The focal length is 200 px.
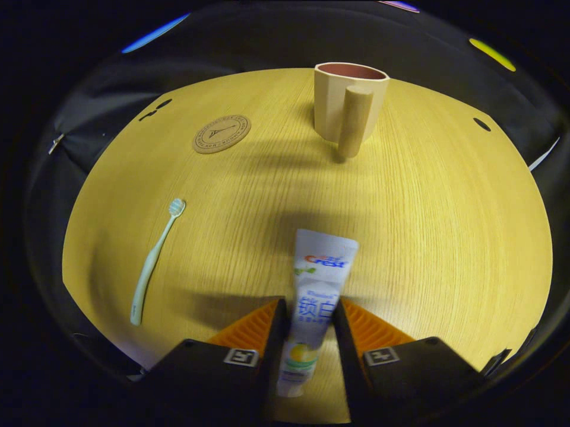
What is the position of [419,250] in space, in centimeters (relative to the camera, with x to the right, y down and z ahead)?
(12.3, 3.9, 14.1)

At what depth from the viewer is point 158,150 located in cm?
26.2

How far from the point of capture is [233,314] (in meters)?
0.141

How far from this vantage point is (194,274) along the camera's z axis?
0.161 metres

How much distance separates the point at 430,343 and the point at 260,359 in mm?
82

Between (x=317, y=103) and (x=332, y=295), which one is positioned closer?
(x=332, y=295)

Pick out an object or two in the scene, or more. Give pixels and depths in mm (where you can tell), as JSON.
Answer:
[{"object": "light wooden desktop", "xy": [431, 226], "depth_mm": 149}, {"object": "round brown cork-like coaster", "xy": [221, 133], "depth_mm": 246}, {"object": "white printed plastic toothpaste tube", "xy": [313, 296], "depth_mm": 125}, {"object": "pale green slender plastic toothbrush", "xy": [144, 280]}]

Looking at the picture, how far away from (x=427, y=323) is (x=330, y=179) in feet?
0.624

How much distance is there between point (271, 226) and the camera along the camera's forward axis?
17.3 centimetres

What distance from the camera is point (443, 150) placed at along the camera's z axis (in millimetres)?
189

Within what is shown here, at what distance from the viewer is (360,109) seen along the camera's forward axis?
4.75 inches

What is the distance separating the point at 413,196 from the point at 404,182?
2.0cm

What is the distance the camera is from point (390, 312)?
12.3 cm

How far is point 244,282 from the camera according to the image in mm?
153

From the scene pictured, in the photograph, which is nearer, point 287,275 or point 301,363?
point 301,363

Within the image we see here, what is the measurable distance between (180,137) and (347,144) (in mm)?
269

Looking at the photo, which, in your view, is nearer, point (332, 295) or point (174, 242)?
point (332, 295)

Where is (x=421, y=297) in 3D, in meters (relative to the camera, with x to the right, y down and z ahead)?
(0.120, 0.086, 0.122)
